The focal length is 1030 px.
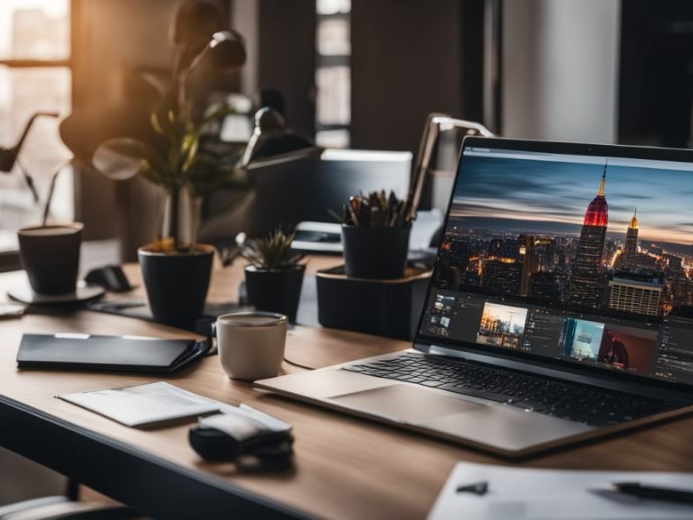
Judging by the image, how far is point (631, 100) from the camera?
13.2 ft

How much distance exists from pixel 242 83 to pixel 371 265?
2.88m

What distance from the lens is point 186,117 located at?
1.80 metres

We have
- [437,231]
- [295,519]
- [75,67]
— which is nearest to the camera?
[295,519]

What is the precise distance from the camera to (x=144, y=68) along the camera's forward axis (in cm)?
399

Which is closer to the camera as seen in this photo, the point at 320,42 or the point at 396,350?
the point at 396,350

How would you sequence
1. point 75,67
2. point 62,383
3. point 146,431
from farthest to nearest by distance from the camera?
1. point 75,67
2. point 62,383
3. point 146,431

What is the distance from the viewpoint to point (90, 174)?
12.9ft

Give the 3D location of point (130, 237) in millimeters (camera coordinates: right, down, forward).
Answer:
(-853, -88, 4073)

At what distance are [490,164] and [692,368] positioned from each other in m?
0.39

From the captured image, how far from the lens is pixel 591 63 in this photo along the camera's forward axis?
418cm

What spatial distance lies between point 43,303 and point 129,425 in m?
0.79

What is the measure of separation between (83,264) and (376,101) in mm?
1397

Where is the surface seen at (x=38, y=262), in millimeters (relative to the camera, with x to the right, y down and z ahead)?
(-547, 5, 1836)

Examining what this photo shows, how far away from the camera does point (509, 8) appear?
4387 millimetres

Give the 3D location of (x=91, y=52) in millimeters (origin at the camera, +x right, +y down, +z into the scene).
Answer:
(-961, -779, 3890)

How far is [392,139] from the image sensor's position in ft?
14.3

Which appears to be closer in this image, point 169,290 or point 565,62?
point 169,290

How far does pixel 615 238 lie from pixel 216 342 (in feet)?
2.01

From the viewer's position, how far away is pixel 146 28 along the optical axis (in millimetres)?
3993

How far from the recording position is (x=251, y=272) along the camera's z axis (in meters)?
1.68

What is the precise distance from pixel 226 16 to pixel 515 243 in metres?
3.19

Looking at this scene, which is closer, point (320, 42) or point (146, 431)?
point (146, 431)
